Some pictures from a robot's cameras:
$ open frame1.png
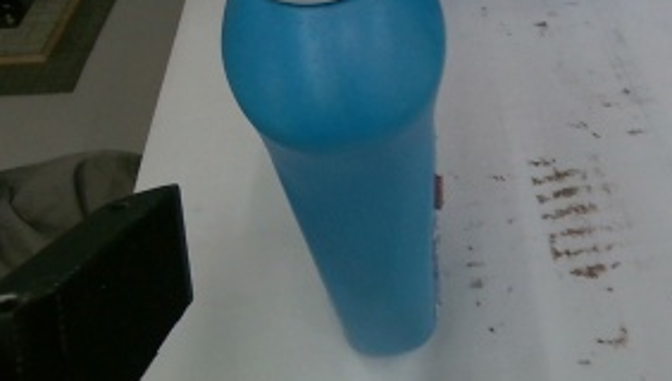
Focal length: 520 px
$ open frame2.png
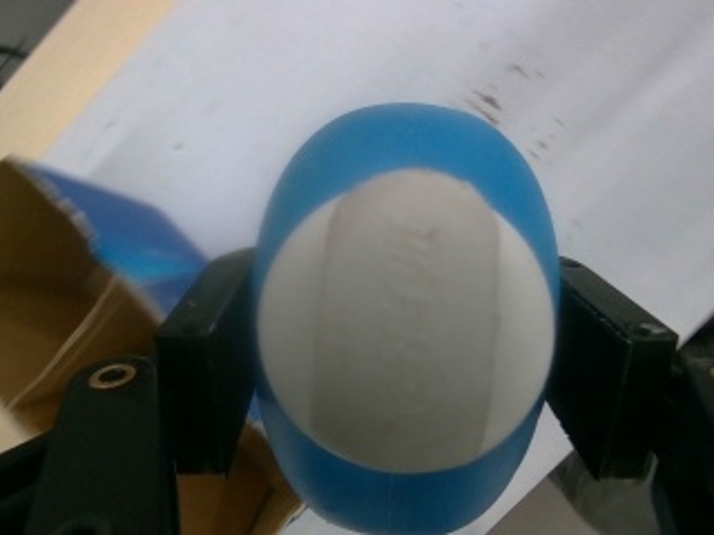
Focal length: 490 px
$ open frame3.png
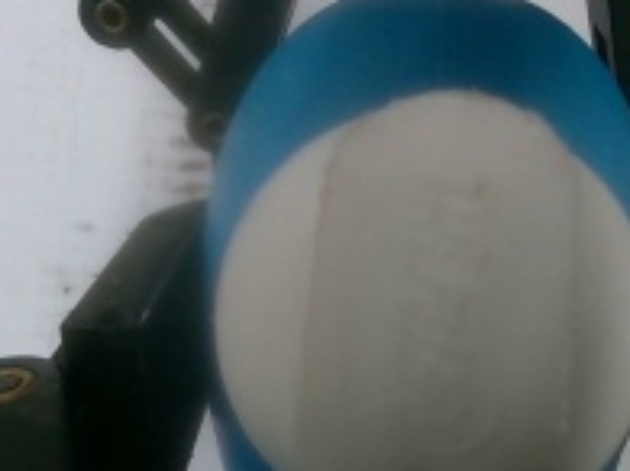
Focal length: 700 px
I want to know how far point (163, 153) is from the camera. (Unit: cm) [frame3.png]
34.1 cm.
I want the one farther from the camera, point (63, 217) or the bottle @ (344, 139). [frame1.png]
Point (63, 217).
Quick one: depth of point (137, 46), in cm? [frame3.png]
10.8 cm.
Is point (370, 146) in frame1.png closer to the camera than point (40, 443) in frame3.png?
No.
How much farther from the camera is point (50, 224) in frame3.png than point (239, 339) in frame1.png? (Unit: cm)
9.9 cm.
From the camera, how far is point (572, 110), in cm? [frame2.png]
38.9 cm.
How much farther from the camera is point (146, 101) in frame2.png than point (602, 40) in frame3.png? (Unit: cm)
32.4 cm.
